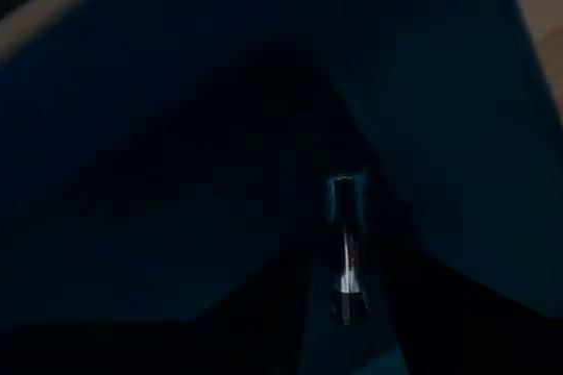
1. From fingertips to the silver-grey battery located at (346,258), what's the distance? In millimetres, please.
6 millimetres
